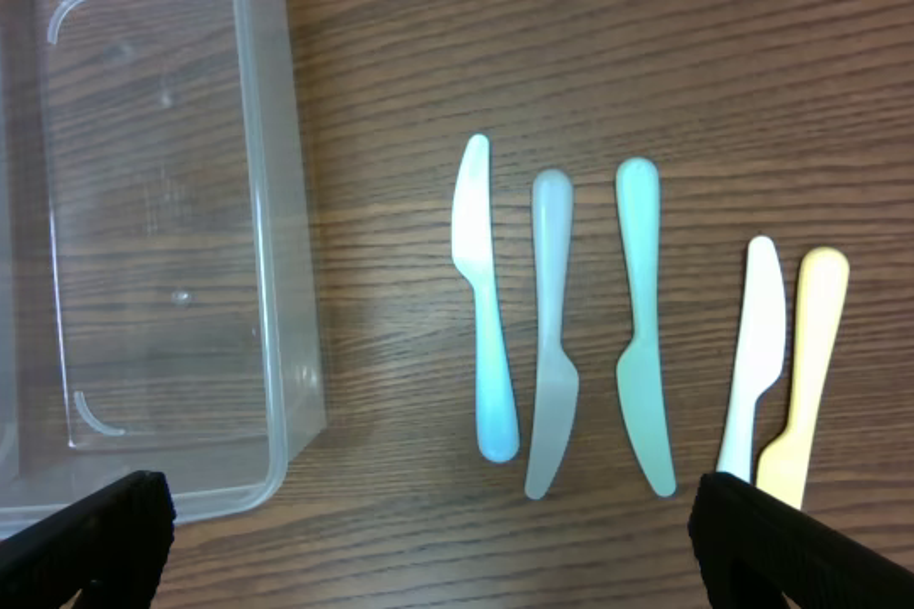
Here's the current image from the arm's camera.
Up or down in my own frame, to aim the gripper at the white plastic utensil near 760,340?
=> Down
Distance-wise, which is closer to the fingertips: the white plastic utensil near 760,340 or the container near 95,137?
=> The white plastic utensil
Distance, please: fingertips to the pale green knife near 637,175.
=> 25 cm
